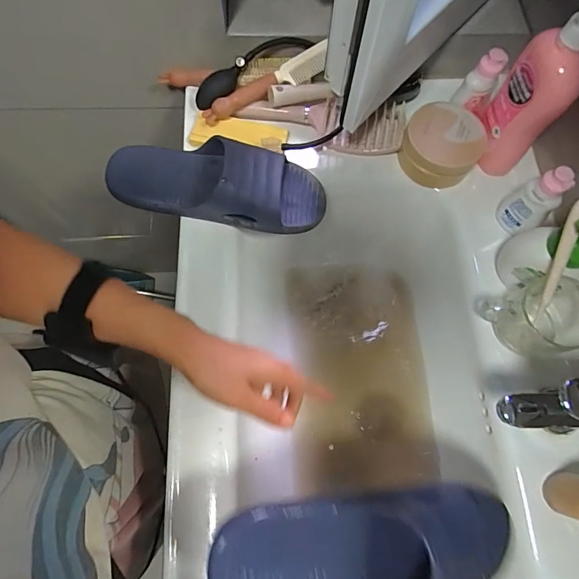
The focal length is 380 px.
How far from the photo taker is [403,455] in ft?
1.676

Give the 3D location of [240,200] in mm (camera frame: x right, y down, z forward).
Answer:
(-59, -107, 462)

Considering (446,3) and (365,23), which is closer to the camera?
(365,23)

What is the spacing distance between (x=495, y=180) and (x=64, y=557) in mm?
677

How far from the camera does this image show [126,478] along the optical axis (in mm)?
433

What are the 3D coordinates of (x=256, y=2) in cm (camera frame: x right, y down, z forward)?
(-4.8, -41.6, 55.3)

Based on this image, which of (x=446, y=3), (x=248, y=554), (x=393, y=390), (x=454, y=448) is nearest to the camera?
(x=248, y=554)

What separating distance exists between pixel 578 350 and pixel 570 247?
129mm

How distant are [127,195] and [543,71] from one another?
50.8 centimetres

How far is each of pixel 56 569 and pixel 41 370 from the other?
0.612 ft

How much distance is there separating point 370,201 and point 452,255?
0.477ft

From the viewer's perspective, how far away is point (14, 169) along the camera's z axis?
2.769 feet

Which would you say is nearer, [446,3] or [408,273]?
[446,3]

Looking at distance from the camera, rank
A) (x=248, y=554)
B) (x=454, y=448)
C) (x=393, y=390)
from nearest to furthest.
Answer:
(x=248, y=554)
(x=454, y=448)
(x=393, y=390)

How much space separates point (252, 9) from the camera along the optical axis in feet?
1.801

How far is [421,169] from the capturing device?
51.9 cm

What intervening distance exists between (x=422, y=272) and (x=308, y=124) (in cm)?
28.0

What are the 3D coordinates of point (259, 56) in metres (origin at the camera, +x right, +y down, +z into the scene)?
(-0.042, -0.331, 0.544)

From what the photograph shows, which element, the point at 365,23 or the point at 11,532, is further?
the point at 365,23

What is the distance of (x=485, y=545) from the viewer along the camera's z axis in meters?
0.371

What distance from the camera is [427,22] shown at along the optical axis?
1.418 feet

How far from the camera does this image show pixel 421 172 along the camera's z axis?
522mm

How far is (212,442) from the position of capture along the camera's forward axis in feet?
1.431
